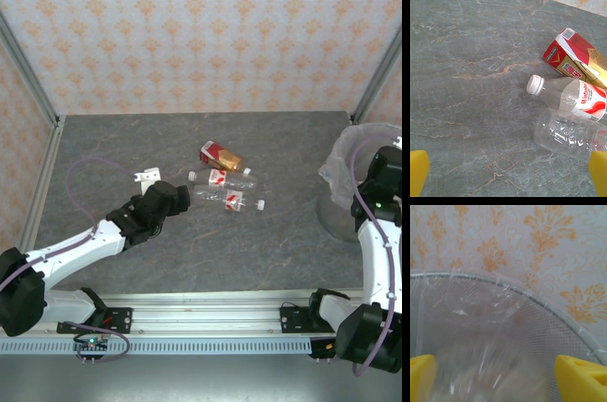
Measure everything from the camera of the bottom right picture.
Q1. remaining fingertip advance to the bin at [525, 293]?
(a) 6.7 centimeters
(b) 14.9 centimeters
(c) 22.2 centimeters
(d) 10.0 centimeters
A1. d

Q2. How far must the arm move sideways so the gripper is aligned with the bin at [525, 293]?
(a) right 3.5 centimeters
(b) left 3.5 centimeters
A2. a

